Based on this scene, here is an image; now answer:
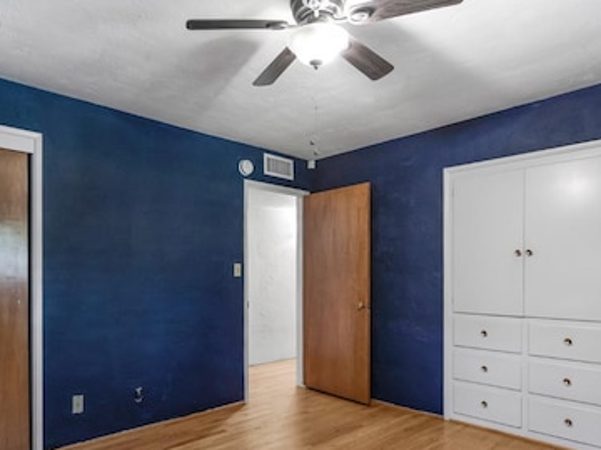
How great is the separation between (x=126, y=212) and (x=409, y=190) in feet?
8.12

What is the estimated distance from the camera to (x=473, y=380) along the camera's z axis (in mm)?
3649

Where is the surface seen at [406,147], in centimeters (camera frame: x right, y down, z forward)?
(90, -66, 422)

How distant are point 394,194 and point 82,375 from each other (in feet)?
10.1

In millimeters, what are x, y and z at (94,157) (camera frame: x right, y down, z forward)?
(-1507, -487, 3075)

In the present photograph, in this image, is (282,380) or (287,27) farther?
(282,380)

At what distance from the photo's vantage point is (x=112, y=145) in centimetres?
319

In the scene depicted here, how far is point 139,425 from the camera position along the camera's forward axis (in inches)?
122

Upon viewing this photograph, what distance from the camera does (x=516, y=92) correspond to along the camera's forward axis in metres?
3.38

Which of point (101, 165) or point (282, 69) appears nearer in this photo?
point (282, 69)

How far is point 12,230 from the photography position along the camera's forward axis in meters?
2.62

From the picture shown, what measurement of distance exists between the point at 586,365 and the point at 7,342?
3837 millimetres

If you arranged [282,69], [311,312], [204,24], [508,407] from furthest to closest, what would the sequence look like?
1. [311,312]
2. [508,407]
3. [282,69]
4. [204,24]

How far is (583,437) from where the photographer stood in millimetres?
3142

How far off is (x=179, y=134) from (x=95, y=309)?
62.9 inches

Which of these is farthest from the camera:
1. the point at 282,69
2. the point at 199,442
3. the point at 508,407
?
the point at 508,407

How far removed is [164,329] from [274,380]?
196 centimetres

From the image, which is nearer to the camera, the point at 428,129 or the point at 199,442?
the point at 199,442

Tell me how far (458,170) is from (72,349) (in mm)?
3298

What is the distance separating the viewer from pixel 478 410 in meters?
3.60

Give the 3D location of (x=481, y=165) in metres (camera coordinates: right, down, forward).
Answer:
(1.37, -0.43, 3.77)

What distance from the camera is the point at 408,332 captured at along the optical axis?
4.05 m

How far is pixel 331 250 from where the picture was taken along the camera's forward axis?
4474mm
